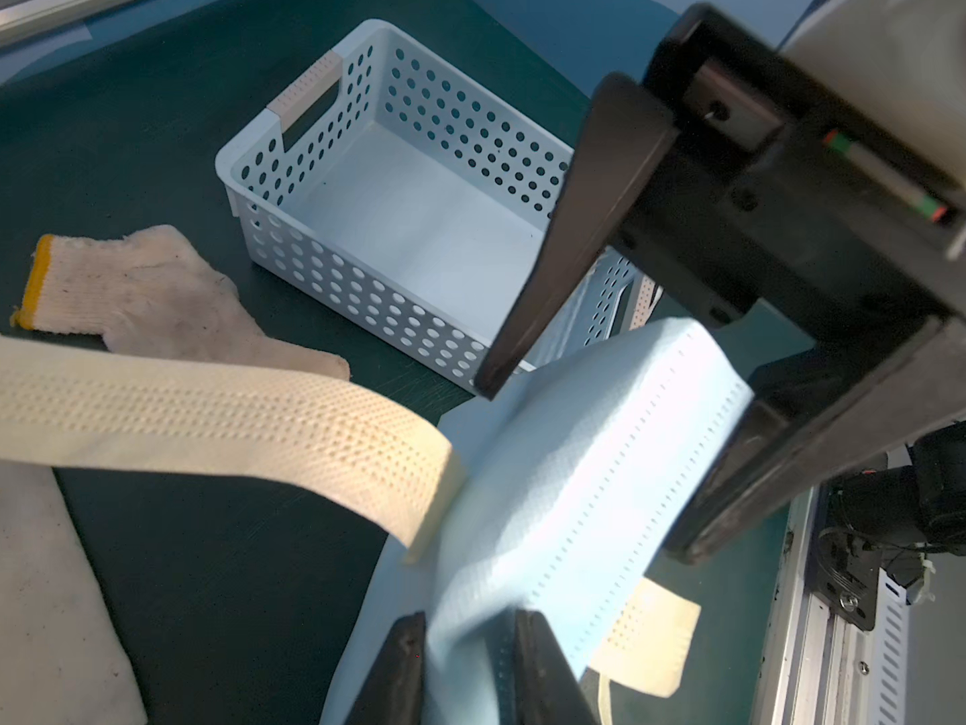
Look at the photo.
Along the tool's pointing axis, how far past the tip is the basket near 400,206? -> Approximately 352 millimetres.
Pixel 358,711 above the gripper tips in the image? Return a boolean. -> False.
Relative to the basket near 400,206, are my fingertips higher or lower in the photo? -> Lower.
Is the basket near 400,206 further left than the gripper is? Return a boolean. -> True
